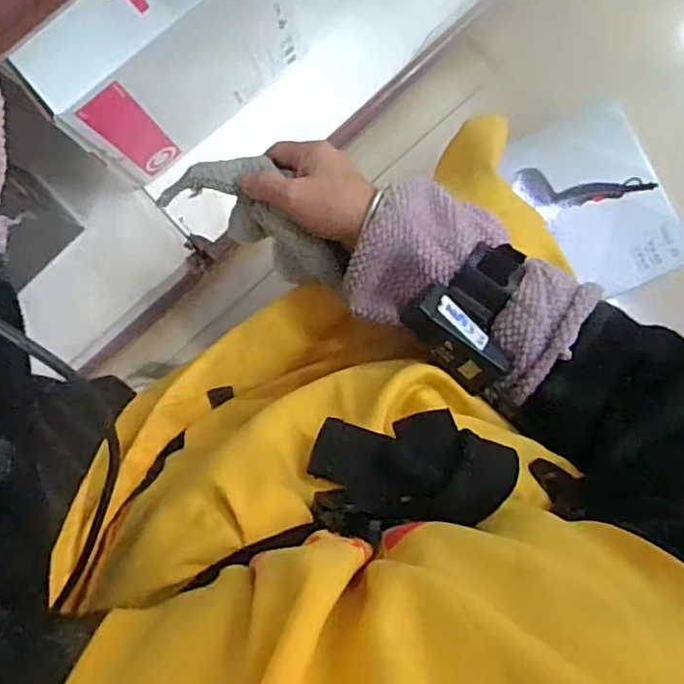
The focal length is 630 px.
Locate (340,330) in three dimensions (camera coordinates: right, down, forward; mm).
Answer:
(-1, -11, 522)

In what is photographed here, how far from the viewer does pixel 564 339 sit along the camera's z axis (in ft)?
1.23

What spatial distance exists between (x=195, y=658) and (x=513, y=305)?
26.0cm

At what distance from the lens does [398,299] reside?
41.3 centimetres

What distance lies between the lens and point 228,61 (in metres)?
0.65

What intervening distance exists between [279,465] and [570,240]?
659mm

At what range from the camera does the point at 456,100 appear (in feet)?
3.03

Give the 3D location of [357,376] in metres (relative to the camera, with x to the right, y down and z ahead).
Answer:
(0.010, 0.019, 0.393)

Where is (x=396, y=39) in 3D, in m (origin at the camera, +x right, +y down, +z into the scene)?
(0.077, -0.429, 0.843)

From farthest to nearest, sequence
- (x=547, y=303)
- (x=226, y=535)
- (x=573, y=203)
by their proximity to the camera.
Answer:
(x=573, y=203) → (x=547, y=303) → (x=226, y=535)

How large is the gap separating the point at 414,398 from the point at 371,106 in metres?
0.50

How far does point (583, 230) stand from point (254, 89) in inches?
18.59

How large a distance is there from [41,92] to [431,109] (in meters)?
0.58

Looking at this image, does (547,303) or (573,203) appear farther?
(573,203)

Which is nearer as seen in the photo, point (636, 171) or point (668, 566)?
point (668, 566)

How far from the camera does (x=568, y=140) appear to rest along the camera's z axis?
0.83 metres

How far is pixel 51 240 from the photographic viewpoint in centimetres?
77.0

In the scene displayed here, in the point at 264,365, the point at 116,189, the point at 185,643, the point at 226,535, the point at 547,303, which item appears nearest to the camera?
the point at 185,643

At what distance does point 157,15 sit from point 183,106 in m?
0.13

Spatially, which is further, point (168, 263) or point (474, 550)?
point (168, 263)

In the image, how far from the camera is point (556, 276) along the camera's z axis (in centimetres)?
39.7

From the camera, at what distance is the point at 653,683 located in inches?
7.34

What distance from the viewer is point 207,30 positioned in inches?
22.70
